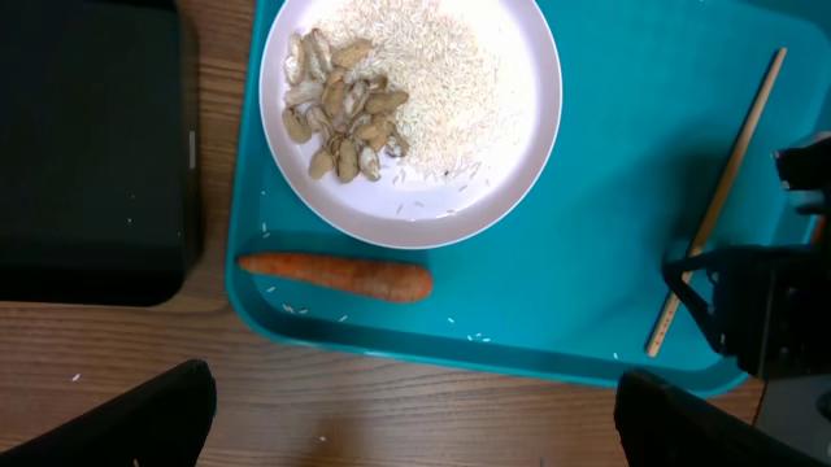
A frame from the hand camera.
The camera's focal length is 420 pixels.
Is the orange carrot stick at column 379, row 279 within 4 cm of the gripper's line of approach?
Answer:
no
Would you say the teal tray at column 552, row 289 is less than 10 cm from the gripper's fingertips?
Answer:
no
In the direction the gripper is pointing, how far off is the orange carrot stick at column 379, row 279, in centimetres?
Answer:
~16.1 cm
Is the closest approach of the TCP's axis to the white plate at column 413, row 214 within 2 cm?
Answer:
no
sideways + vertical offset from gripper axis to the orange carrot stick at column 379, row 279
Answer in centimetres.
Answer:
left by 2.4 cm, down by 7.3 cm
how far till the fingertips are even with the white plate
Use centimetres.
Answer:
~19.6 cm
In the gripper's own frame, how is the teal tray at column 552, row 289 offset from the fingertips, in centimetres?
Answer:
right by 10.2 cm, down by 10.4 cm, forward by 19.6 cm
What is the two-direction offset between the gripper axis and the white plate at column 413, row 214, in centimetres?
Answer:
left by 0.2 cm, down by 4.3 cm
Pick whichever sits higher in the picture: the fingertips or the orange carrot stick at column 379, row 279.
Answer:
the orange carrot stick at column 379, row 279
